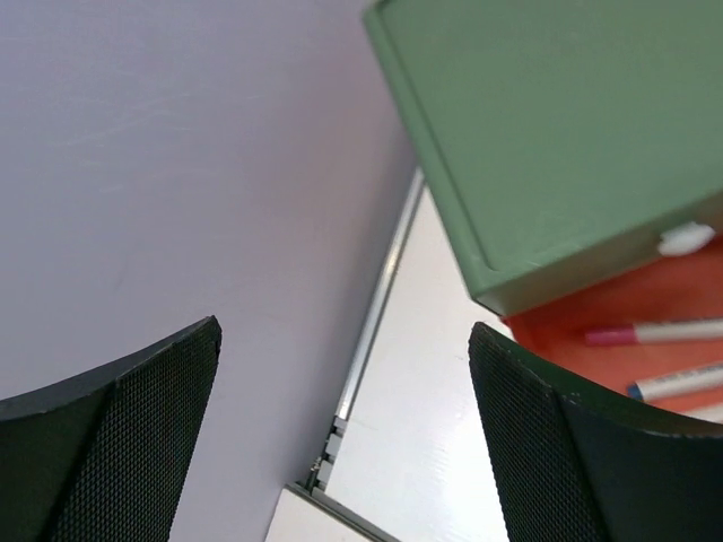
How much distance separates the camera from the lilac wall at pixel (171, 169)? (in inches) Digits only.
11.1
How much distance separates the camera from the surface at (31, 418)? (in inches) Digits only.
2.6
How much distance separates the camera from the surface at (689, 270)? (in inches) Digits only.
11.1
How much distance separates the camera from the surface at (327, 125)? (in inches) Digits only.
15.5
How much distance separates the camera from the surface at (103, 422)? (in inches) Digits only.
3.3
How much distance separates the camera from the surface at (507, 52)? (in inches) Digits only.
8.9
